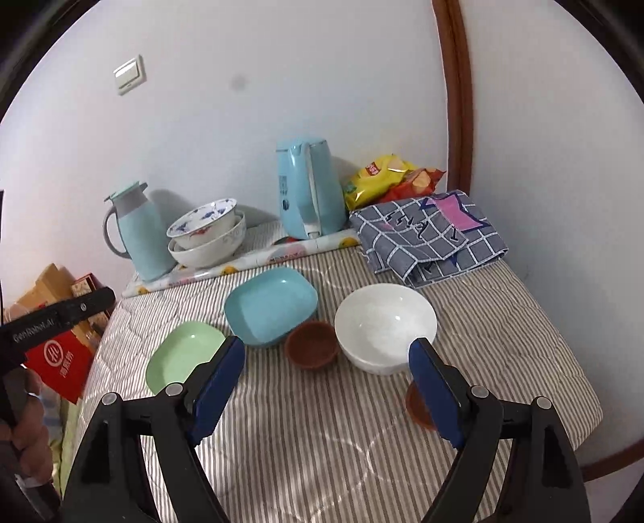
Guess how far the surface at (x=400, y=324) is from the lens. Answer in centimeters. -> Close to 31.5 centimeters.
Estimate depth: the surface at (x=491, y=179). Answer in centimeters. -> Roughly 50.5 centimeters.
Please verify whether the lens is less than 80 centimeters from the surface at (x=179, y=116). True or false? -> True.
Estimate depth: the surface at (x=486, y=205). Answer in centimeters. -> The camera is 55.8 centimeters from the surface at (x=486, y=205).
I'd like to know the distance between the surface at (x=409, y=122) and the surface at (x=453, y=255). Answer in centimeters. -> About 38.3 centimeters.
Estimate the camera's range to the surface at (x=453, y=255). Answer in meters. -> The camera is 0.411 meters from the surface at (x=453, y=255).
